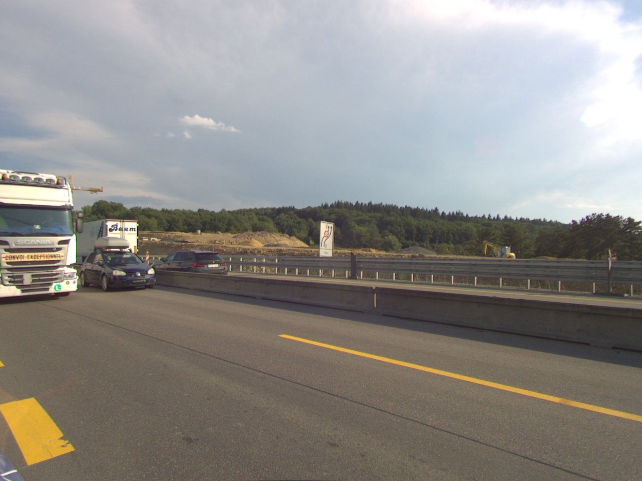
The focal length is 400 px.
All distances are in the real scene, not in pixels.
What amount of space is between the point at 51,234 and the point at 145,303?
3.87m

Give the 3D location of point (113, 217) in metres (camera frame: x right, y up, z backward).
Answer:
(-16.12, 1.72, -30.01)

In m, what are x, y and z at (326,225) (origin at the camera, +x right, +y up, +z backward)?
(0.31, 0.87, -23.78)

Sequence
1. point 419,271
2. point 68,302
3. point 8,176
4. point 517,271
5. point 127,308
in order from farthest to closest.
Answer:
point 419,271, point 517,271, point 8,176, point 68,302, point 127,308

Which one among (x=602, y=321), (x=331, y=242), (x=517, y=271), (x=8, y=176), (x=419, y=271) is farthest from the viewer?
(x=331, y=242)

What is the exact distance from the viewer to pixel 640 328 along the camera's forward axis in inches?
232

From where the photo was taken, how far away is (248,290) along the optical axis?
477 inches

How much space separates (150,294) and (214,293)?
216 cm

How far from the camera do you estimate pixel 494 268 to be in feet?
53.9

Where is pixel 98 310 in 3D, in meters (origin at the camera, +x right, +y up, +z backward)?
(-5.54, -1.68, -9.62)

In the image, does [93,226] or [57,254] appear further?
[93,226]

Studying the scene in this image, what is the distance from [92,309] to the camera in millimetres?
9677

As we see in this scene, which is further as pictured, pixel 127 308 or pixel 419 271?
pixel 419 271

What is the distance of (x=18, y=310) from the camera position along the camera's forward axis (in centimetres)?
950

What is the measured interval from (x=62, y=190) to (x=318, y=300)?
28.1ft

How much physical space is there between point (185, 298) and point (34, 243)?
452 centimetres

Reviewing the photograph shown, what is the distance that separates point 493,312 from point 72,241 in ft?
38.3

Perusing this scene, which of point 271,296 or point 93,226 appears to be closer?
point 271,296

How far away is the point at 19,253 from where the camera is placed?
10.7m

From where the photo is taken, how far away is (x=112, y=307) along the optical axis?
32.8 ft

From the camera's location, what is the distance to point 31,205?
11.0 m

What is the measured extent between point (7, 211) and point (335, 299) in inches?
430

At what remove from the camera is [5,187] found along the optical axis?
420 inches
